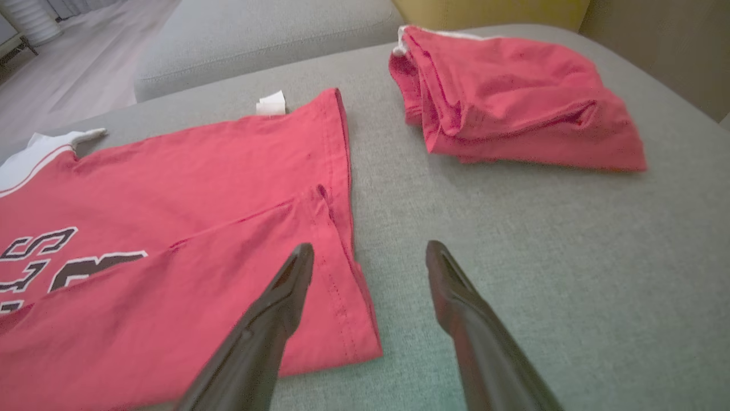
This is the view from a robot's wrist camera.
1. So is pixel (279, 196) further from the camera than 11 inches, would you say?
No.
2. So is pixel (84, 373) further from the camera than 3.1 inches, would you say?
Yes.
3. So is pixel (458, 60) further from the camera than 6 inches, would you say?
Yes.
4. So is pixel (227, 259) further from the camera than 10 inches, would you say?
No.
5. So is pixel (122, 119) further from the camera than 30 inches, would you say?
No.
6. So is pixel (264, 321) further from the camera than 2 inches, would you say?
Yes.
